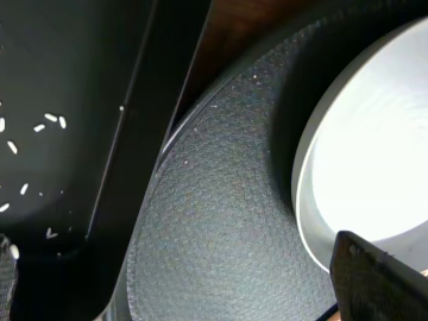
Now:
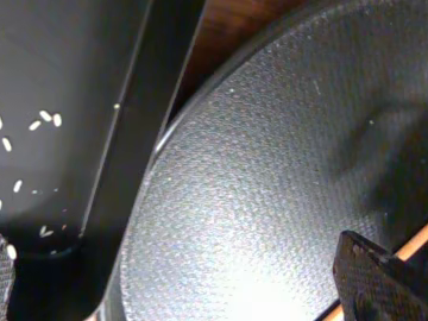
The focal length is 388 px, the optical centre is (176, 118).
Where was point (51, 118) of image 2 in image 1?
[57, 120]
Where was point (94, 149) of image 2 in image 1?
[98, 151]
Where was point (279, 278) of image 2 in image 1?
[282, 278]
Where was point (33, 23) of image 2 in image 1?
[38, 26]
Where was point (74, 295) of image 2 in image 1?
[79, 296]
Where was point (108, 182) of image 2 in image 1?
[112, 184]
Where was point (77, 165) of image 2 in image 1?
[82, 167]
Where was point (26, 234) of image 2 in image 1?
[32, 236]
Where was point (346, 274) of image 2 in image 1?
on the gripper
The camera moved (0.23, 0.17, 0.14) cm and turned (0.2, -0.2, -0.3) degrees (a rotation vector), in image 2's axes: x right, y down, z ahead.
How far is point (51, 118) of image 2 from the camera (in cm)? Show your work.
Match in image 1: (57, 120)
Lens distortion: small
Corrected for the turn = (57, 120) rotated by (-0.2, 0.2, 0.3) degrees = (58, 121)
Parallax in x = 58 − 51 = 7 px, too small to triangulate
Estimated depth ≈ 17.9 cm
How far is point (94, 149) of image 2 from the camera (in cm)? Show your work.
Match in image 1: (98, 151)
Lens distortion: small
Corrected for the turn = (98, 151) rotated by (-0.2, 0.2, 0.3) degrees = (99, 152)
Parallax in x = 99 − 94 = 5 px, too small to triangulate
Estimated depth ≈ 19.0 cm
